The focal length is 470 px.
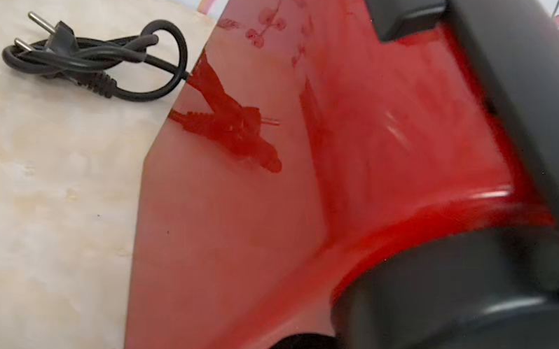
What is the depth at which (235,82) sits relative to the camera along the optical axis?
0.678ft

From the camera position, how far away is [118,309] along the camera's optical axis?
0.244m

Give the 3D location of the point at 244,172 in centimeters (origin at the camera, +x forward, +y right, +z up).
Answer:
(17.1, -1.4, 0.0)

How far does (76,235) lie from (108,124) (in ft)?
0.311

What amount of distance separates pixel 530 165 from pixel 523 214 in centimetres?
1.0

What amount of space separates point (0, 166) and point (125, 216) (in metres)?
0.081

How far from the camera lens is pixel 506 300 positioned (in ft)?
0.323

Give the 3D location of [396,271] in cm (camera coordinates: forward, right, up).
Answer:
(11.0, 2.4, -2.1)

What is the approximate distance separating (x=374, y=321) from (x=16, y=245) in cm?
20.9

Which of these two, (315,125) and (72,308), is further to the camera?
(72,308)

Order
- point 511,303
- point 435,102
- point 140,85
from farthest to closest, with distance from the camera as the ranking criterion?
point 140,85
point 435,102
point 511,303

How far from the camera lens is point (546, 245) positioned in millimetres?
105

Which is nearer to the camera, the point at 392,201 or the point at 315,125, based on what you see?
the point at 392,201

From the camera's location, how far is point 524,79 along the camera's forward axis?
0.116 m

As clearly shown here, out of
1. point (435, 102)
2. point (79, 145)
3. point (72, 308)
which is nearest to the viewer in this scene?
point (435, 102)

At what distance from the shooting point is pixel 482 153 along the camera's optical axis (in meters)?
0.110

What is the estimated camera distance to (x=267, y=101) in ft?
0.564

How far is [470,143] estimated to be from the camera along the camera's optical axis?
0.366 feet

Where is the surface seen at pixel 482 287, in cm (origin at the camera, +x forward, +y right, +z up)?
(10.1, 3.9, -2.2)

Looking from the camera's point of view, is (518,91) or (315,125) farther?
(315,125)

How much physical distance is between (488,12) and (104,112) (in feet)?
0.872

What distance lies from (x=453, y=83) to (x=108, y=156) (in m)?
0.242

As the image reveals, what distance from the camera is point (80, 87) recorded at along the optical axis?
0.333 metres
